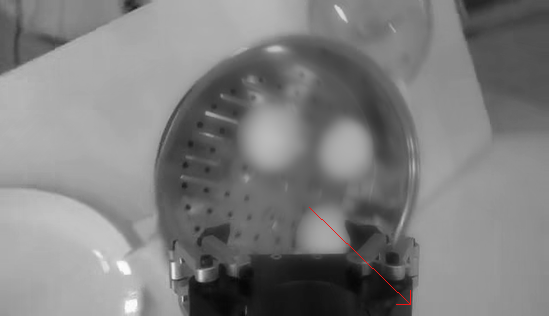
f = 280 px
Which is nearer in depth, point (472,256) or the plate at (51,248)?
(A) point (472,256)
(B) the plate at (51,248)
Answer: B
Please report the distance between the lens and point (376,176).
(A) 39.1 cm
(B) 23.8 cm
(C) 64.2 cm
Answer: A
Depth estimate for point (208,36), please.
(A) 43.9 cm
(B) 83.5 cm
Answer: A
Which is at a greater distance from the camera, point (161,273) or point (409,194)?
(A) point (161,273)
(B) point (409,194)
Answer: B
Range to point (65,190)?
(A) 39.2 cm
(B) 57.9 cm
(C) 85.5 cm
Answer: A
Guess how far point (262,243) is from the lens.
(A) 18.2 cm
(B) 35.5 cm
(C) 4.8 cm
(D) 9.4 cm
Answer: B
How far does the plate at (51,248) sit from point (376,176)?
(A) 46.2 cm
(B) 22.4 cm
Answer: A
